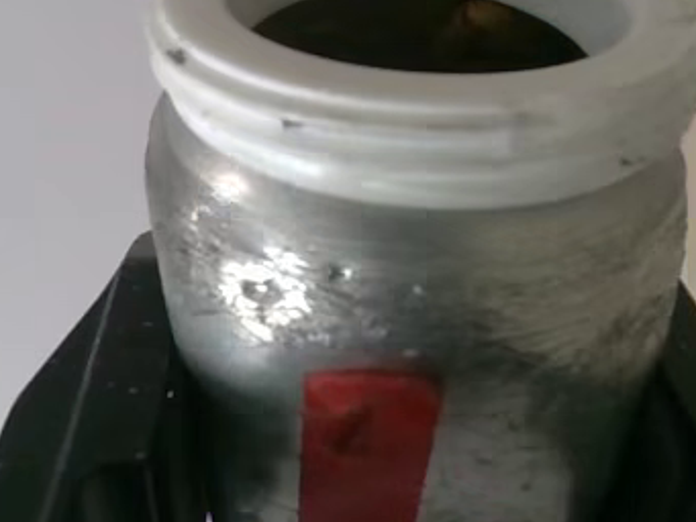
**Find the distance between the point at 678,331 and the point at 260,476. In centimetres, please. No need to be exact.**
4

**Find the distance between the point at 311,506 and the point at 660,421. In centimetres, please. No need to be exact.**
3

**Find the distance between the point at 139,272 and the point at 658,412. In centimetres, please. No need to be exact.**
5

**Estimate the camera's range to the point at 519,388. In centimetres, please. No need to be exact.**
6

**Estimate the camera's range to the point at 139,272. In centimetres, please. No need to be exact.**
8

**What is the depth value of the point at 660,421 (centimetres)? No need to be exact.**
7

